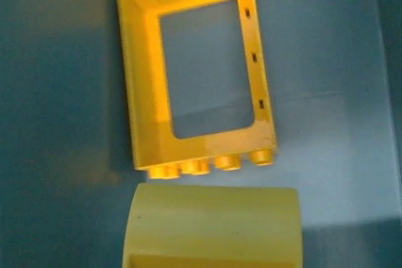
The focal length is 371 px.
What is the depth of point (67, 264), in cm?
12.1
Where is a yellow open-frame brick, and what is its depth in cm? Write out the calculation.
Location: (197, 82)
Opposite edges: (125, 69), (261, 49)
Span in pixels = sqrt((261 - 125)^2 + (69 - 49)^2) = 137 px
True span: about 7.0 cm
Depth = focal length * true span / span in pixels = 371 * 7.0 / 137 = 19.0 cm
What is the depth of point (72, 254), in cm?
12.5
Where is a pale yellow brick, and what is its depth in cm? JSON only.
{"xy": [214, 243], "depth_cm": 6.7}
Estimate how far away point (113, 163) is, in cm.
16.0
